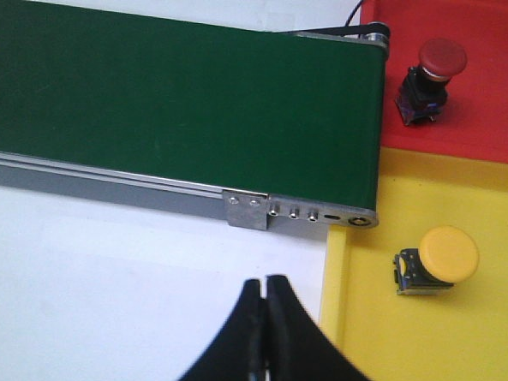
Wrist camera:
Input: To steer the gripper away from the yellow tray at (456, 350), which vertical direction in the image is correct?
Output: up
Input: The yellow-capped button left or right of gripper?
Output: right
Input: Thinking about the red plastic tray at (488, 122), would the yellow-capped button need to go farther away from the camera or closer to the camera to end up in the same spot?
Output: farther
